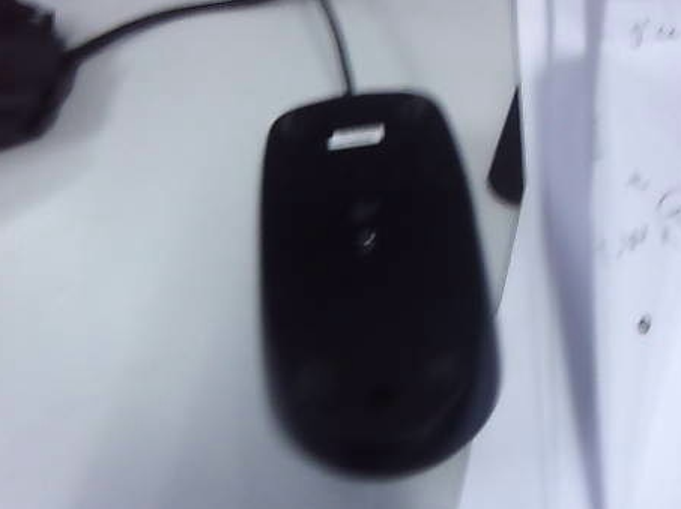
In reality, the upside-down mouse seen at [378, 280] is fifty-three millimetres wide.
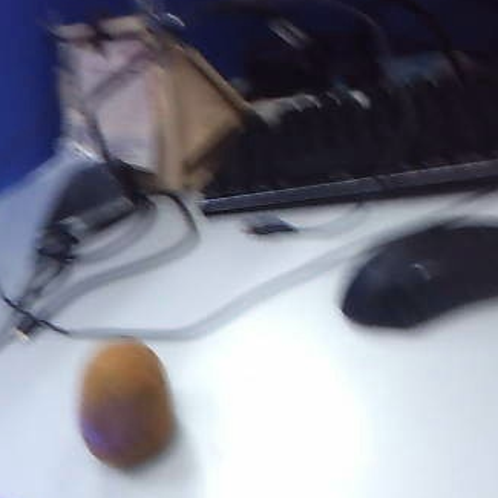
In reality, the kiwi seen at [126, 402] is fifty millimetres wide.
